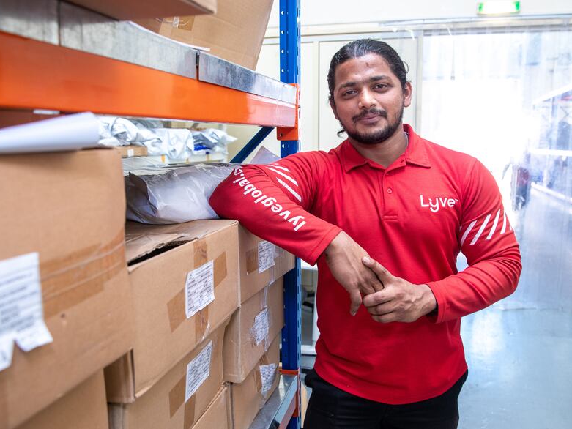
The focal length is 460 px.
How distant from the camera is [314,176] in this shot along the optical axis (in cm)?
130

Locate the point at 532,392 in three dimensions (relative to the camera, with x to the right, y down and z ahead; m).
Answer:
(1.47, 1.06, 2.70)

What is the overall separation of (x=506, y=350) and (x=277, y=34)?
2849 mm

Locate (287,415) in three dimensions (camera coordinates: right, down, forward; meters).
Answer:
(0.00, 0.64, 1.44)

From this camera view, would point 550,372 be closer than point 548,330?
Yes

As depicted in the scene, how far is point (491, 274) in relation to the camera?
1.15m

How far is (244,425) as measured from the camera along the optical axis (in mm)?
1202

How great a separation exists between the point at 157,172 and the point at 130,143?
60.1 inches

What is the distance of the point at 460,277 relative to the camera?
1.15 m

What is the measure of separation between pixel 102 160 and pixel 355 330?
0.90m

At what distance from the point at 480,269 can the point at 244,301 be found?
0.60 metres

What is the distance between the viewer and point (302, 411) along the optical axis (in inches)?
85.6

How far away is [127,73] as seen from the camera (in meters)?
0.65

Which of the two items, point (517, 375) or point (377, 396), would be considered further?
point (517, 375)

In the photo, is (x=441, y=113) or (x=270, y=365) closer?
(x=270, y=365)

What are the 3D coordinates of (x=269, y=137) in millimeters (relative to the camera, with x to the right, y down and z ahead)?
(-133, -606, 3608)

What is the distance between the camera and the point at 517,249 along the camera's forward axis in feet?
3.98

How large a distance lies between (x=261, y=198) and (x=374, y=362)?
55 cm

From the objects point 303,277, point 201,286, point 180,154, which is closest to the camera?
point 201,286

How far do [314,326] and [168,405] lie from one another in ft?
7.59

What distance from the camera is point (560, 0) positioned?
129 inches

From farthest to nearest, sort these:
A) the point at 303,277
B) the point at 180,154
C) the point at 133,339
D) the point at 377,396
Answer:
1. the point at 303,277
2. the point at 180,154
3. the point at 377,396
4. the point at 133,339

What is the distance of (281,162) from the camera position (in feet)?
4.18
